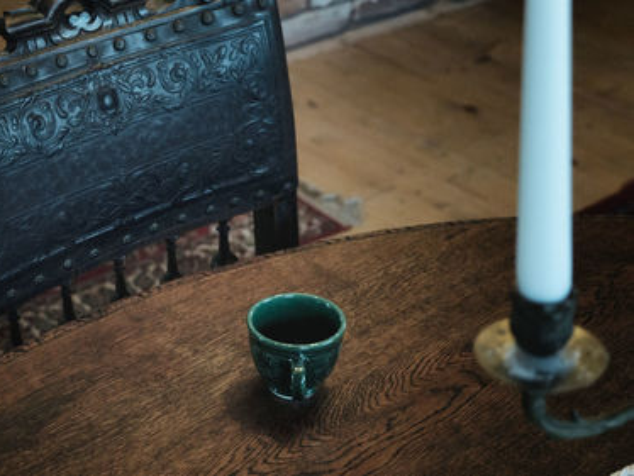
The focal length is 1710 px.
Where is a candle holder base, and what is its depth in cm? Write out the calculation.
Location: (536, 368)
Endpoints: (475, 353), (606, 368)
Apparent span = sqrt((606 - 475)^2 + (368 - 353)^2) = 132 px
Physical span: about 7.3 cm
Depth = focal length * physical span / apparent span = 1710 * 7.3 / 132 = 94.6 cm
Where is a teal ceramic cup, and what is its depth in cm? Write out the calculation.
Location: (295, 343)
Endpoints: (289, 400), (300, 295)
Apparent span = sqrt((300 - 289)^2 + (400 - 295)^2) = 106 px
Physical span: about 8.4 cm
Depth = focal length * physical span / apparent span = 1710 * 8.4 / 106 = 135.5 cm
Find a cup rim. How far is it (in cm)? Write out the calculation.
Location: (297, 346)
Endpoints: (246, 321), (344, 326)
Apparent span = sqrt((344 - 246)^2 + (326 - 321)^2) = 98 px
Physical span: about 7.7 cm
Depth = focal length * physical span / apparent span = 1710 * 7.7 / 98 = 134.4 cm
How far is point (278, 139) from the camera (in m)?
1.775
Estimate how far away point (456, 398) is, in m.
1.368
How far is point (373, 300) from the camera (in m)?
1.494
